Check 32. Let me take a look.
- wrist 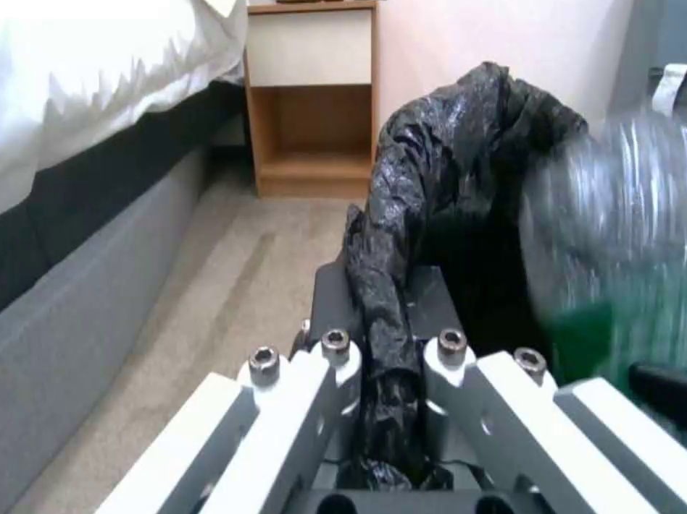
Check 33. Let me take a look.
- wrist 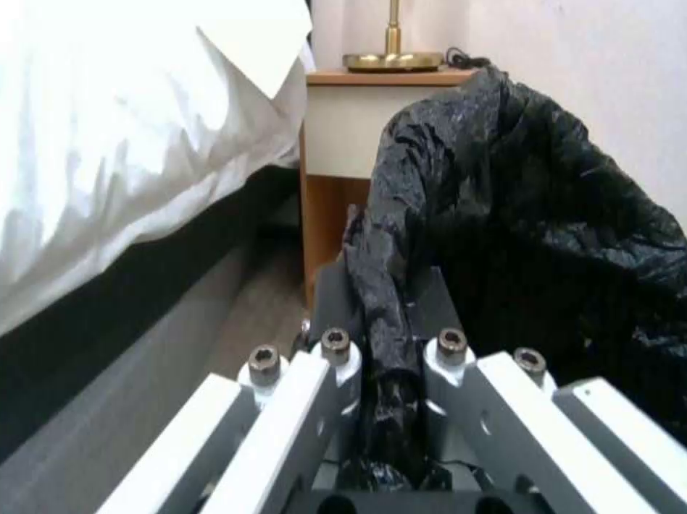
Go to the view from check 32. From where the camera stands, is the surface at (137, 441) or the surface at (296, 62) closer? The surface at (137, 441) is the nearer one.
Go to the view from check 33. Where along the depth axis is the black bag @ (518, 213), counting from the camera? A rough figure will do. The depth is 7 inches.
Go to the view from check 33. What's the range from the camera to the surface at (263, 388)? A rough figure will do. The camera is 4 inches from the surface at (263, 388).
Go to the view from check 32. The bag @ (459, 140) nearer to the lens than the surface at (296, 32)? yes
